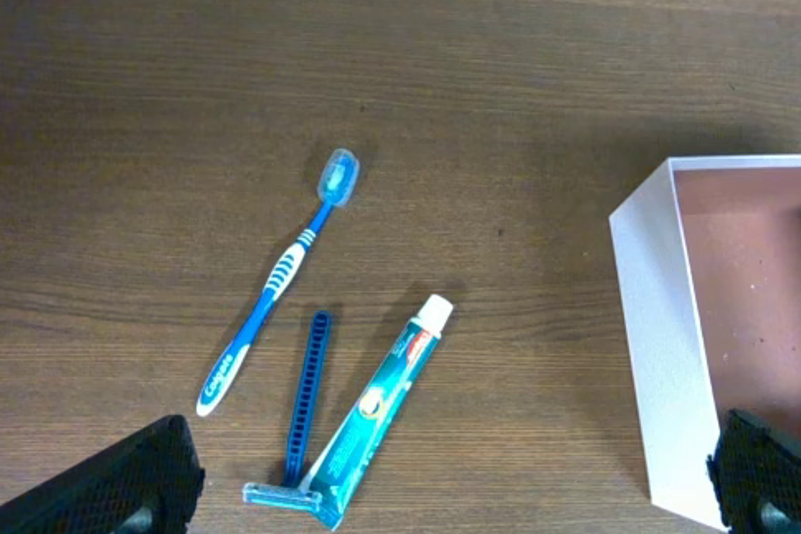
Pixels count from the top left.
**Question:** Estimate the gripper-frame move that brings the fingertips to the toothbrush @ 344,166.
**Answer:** 7.6 cm to the left, 3.3 cm down, 27.1 cm forward

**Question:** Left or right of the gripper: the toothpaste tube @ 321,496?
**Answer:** left

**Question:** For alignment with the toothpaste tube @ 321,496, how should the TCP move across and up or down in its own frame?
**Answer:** 7.8 cm to the left, 18.5 cm down

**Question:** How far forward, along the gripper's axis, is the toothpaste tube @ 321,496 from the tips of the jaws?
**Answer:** 13.9 cm

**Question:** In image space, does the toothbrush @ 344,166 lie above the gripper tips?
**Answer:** yes

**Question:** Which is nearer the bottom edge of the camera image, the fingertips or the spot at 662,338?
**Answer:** the fingertips

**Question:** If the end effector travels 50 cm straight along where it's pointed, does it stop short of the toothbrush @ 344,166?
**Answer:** no

